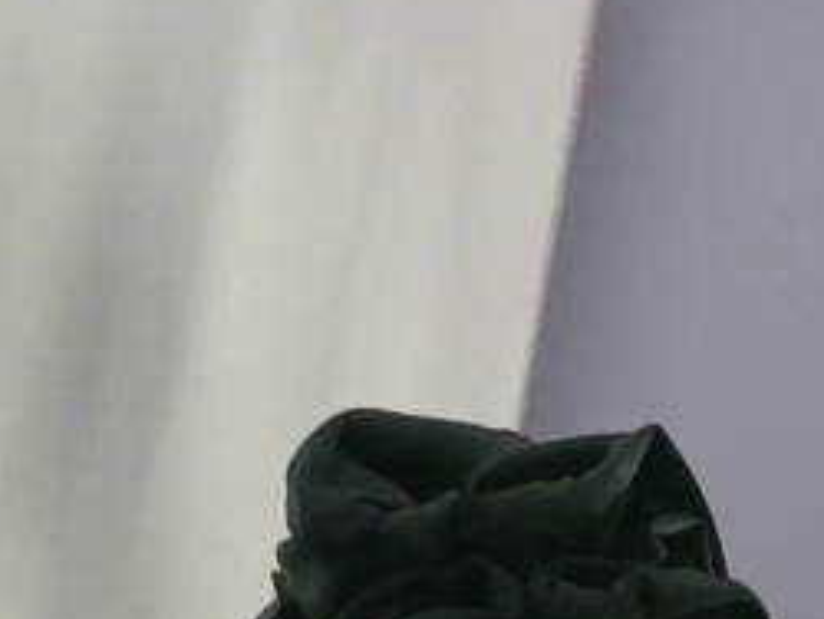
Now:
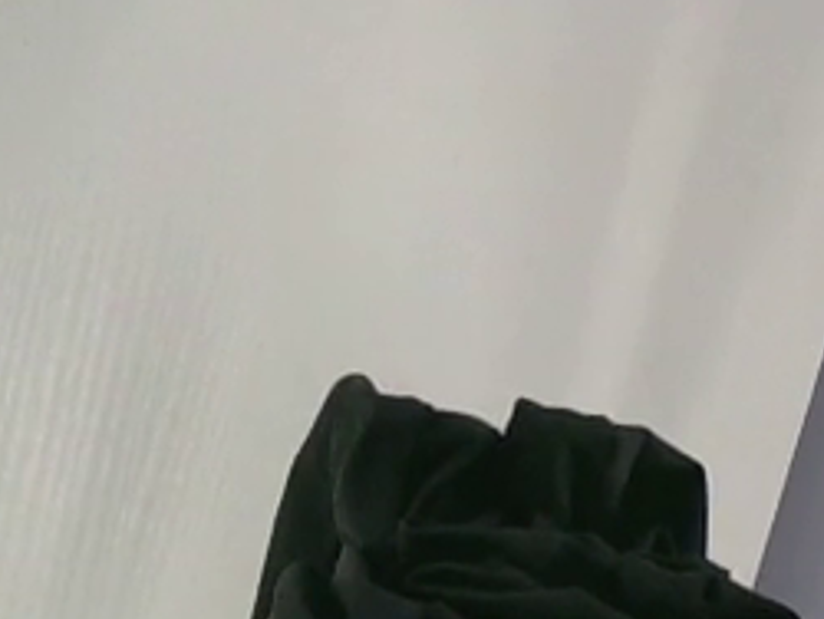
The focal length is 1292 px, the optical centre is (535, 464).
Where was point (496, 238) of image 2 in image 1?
[215, 374]
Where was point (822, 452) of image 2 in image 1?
hidden
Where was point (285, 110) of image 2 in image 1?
[0, 283]
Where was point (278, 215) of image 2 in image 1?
[1, 390]
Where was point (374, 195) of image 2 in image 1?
[95, 353]
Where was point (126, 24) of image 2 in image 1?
out of view
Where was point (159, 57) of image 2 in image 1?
out of view
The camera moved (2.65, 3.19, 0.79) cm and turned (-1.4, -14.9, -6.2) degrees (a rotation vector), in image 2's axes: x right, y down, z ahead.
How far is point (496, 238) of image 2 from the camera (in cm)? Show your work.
Same point in image 1: (215, 374)
Lens distortion: small
Corrected for the turn = (215, 374) rotated by (1.4, 14.9, 6.2) degrees = (569, 330)
Disparity in y = 330 - 238 = 92 px
Pixels from centre = 330 - 464 = -134 px
Depth = (focal length × move down - pixels from centre × move ahead) / disparity = (1292 × 3.19 - (-134) × 0.79) / 92 = (4121.48 - (-105.86)) / 92 = 4227.34 / 92 = 45.9 cm
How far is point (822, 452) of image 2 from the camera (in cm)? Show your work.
Same point in image 1: hidden, so can't triangulate
Depth by eye ≈ 84.6 cm
